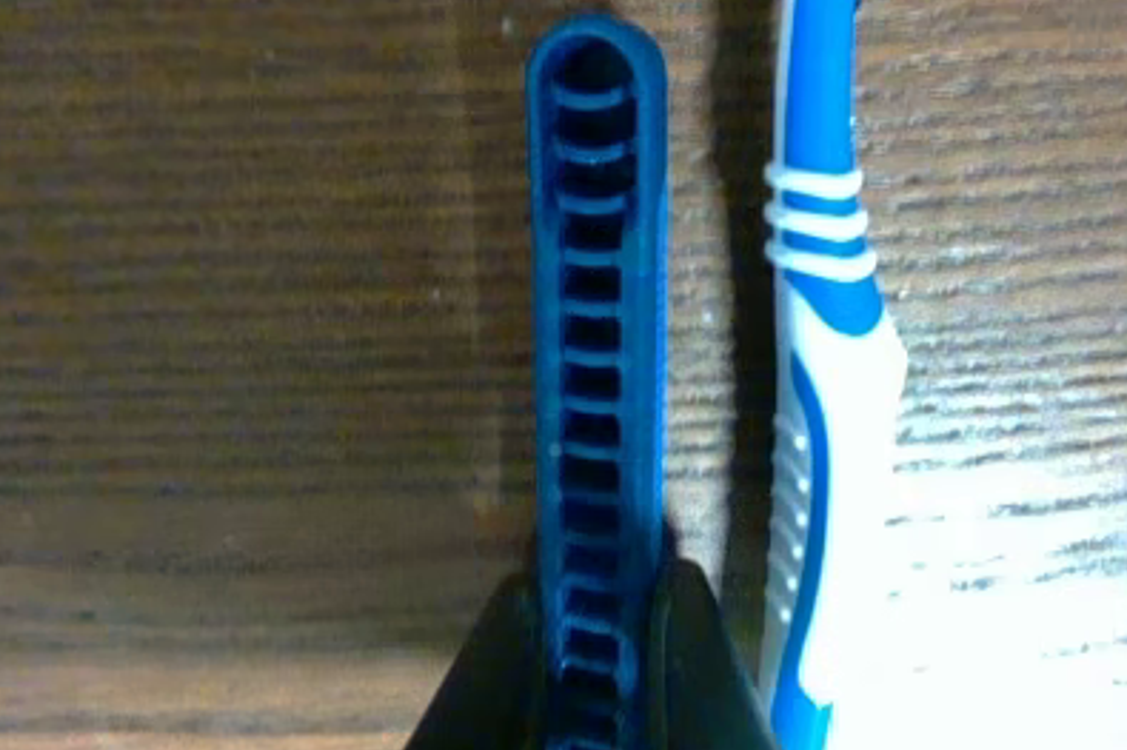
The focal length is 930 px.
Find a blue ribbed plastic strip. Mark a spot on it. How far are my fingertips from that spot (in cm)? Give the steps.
Where the fingertips would meet: pixel (554, 625), depth ≈ 9.5 cm
Blue ribbed plastic strip: pixel (594, 69), depth ≈ 8.1 cm
Ahead = object depth - fingertip depth = 8.1 - 9.5 = -1.4 cm
Right of the fingertips ≈ 0.4 cm
Down from the fingertips ≈ -5.4 cm
Distance = sqrt(ahead^2 + right^2 + down^2) = sqrt((-1.4)^2 + 0.4^2 + (-5.4)^2) = 5.6 cm
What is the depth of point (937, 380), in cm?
9.4
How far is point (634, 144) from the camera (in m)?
0.080
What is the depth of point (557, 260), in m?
0.083
